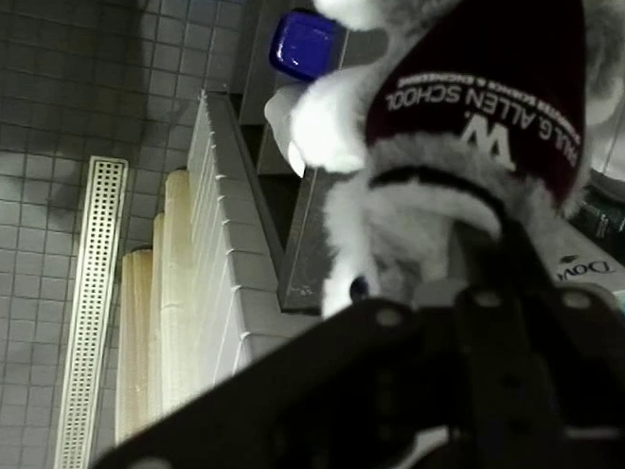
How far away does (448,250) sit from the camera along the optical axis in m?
0.159

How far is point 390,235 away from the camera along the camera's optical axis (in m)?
0.162

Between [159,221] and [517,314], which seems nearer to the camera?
[517,314]

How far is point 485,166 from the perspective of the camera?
15.9 cm

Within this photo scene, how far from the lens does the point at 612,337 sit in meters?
0.112

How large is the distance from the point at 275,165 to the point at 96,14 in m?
0.683

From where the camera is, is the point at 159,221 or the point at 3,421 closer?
the point at 159,221

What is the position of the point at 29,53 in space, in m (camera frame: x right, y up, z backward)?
(-0.508, 0.328, -1.284)

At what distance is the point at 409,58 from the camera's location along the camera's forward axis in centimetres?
17.2

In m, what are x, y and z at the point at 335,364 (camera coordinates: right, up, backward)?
(0.004, -0.020, -0.107)

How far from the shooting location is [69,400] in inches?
60.94

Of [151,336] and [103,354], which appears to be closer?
[151,336]

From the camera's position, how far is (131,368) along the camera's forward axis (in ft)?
3.328

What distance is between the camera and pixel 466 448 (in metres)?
0.089

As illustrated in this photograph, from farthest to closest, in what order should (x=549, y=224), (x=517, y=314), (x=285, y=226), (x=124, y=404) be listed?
(x=124, y=404)
(x=285, y=226)
(x=549, y=224)
(x=517, y=314)

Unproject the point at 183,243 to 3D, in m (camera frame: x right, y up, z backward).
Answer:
(-0.182, -0.011, -1.009)

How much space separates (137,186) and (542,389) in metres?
1.364

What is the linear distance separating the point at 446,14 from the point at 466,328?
0.093 metres

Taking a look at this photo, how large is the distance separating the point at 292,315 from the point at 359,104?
37.4 centimetres

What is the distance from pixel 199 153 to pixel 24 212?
442 millimetres

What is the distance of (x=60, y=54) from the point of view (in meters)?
1.293

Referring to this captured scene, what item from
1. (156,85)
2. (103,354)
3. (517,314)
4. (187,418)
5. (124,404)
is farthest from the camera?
(103,354)

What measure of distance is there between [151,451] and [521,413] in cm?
4.7
